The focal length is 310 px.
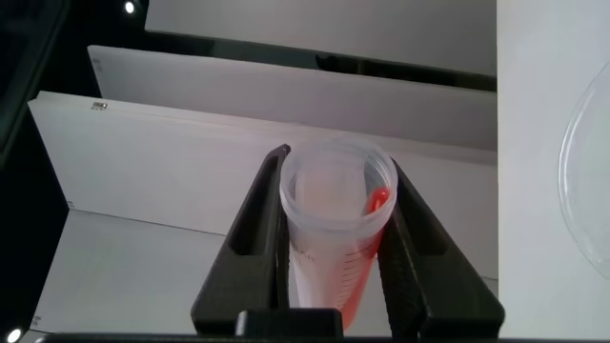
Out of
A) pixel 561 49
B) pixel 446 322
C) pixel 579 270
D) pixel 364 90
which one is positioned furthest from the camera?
pixel 364 90

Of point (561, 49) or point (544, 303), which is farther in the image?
point (561, 49)

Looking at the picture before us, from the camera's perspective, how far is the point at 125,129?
2.955 ft

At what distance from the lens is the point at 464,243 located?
907 mm

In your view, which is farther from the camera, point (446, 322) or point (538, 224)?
point (538, 224)

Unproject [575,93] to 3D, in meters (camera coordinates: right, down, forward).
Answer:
(0.216, -0.060, 0.239)

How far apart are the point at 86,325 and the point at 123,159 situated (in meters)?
0.581

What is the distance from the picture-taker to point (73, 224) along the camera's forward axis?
1127 millimetres

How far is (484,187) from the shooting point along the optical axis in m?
0.809

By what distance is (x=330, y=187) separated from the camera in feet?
0.351

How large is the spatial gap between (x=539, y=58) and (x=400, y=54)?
1173 millimetres

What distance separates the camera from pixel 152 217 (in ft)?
3.545

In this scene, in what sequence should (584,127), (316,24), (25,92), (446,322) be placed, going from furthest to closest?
1. (25,92)
2. (316,24)
3. (584,127)
4. (446,322)

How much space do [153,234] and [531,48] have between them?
1.140m

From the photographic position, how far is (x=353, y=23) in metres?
1.370

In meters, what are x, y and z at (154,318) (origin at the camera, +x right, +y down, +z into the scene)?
(-0.477, 0.490, 1.010)

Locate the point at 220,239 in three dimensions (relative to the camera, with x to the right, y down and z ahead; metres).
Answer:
(-0.271, 0.239, 1.064)

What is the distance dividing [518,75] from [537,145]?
3.48 inches

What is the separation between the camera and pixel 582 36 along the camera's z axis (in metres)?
0.240

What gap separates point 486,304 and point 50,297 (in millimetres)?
1409

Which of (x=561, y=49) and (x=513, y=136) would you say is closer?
(x=561, y=49)

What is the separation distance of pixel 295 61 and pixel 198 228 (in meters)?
0.838

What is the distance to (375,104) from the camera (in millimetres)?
1001
